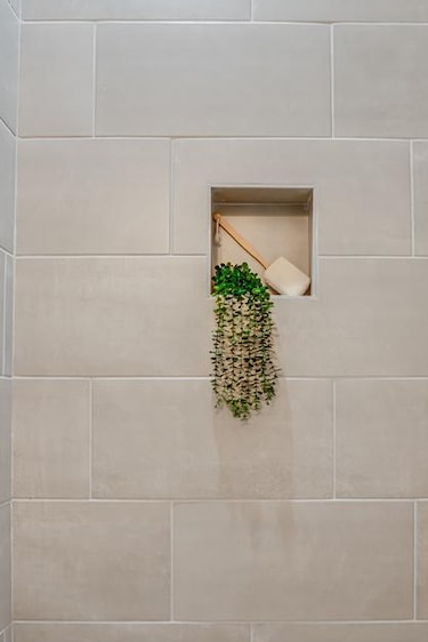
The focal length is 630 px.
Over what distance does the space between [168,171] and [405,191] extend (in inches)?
22.7

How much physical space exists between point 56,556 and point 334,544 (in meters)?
0.67

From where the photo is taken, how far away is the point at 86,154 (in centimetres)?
158

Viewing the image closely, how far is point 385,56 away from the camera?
61.5 inches

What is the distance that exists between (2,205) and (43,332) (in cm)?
31

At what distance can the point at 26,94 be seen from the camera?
1.61 m

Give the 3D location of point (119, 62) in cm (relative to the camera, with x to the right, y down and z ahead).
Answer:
(-23, -62, 160)

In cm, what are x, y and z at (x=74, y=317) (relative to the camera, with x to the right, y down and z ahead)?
(-33, -1, 154)

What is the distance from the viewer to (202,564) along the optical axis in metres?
1.45

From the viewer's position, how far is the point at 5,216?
1.52 m

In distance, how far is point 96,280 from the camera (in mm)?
1545

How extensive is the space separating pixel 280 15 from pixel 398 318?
31.1 inches

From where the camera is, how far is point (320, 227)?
5.00 ft

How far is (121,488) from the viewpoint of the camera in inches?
58.5

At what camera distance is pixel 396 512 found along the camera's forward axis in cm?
144

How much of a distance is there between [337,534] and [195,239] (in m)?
0.78

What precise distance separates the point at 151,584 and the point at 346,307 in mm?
809

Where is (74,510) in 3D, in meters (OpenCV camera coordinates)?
(-0.33, 0.45, 1.49)
